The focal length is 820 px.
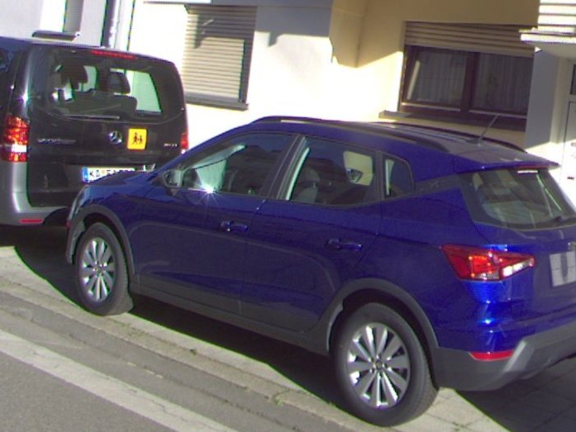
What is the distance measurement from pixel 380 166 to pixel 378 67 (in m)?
5.66

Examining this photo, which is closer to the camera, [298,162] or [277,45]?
[298,162]

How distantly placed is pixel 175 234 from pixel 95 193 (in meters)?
0.95

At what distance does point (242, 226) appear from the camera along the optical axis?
5.13m

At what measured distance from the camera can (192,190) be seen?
569cm

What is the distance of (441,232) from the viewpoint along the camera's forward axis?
14.1 ft

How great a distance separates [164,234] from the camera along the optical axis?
5690mm

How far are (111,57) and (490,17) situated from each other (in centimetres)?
579

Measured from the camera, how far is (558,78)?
7.82m

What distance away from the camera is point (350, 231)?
4612 mm

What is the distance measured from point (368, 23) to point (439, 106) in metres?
1.48

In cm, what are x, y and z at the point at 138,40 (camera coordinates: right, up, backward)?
(-210, 245, -1235)

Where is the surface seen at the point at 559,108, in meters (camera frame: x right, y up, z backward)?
(2.72, 1.03, -7.84)

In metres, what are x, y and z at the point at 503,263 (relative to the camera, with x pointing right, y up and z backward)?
(1.10, -0.24, -4.10)

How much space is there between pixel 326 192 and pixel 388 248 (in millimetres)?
874

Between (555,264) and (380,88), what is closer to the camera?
(555,264)

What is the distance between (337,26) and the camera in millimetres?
9951

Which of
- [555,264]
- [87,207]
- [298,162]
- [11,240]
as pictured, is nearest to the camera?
[555,264]

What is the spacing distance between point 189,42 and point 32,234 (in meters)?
3.90

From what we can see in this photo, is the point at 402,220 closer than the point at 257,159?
Yes

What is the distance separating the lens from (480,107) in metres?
9.65

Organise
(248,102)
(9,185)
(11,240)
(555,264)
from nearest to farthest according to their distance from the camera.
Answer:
1. (555,264)
2. (9,185)
3. (11,240)
4. (248,102)

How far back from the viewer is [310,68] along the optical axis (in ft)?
33.2
